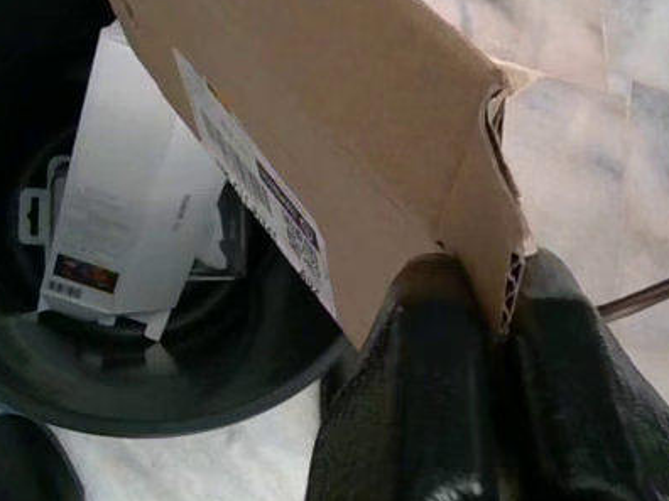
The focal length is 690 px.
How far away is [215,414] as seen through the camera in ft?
1.478

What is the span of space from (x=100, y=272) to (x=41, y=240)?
6.3cm

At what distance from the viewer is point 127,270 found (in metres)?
0.554

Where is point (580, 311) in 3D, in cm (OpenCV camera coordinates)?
(2.5, 0.6, 6.8)

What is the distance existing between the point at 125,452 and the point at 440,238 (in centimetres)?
60.1

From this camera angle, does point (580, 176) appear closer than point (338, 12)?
No

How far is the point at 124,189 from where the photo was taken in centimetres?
50.9

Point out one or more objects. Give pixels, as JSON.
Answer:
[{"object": "cardboard", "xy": [293, 88]}]

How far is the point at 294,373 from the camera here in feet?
1.520

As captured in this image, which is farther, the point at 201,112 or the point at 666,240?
the point at 666,240

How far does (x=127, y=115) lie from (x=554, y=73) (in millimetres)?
567

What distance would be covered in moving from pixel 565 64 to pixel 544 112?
74mm

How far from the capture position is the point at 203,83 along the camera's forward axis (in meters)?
0.211

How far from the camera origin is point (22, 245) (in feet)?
1.840

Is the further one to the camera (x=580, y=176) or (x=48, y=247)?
(x=580, y=176)

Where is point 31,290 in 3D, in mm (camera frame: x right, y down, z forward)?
(-235, 31, 566)

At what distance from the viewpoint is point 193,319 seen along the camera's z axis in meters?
0.644

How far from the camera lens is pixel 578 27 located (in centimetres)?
85.1
